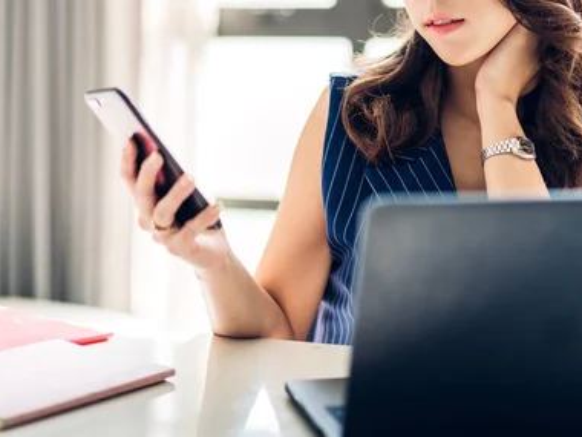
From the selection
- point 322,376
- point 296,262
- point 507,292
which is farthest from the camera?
point 296,262

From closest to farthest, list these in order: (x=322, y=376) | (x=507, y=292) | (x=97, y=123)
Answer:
(x=507, y=292), (x=322, y=376), (x=97, y=123)

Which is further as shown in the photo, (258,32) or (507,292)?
(258,32)

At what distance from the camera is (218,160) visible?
2972 mm

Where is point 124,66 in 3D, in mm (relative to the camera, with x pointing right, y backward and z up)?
(-419, -2734, 383)

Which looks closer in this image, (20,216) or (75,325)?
(75,325)

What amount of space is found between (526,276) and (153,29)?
2.16m

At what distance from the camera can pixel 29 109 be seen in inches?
111

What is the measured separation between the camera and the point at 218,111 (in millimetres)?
2925

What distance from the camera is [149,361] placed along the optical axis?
1085 mm

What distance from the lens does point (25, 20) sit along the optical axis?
280 cm

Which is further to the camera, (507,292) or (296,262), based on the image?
(296,262)

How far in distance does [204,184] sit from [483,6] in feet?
4.76

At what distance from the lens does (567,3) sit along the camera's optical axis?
1493 mm

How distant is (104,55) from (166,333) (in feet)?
5.42

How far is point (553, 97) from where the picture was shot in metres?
1.50

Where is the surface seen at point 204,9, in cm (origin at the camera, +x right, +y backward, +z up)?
(-21, -268, 52)

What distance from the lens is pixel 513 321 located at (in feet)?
2.24

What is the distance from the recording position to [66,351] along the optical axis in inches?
41.6

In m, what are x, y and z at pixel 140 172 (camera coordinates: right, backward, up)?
(-0.14, -1.04, 0.04)

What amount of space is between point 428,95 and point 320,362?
1.78ft

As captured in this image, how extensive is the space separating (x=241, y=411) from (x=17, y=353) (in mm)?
263

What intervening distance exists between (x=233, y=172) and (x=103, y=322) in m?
0.66
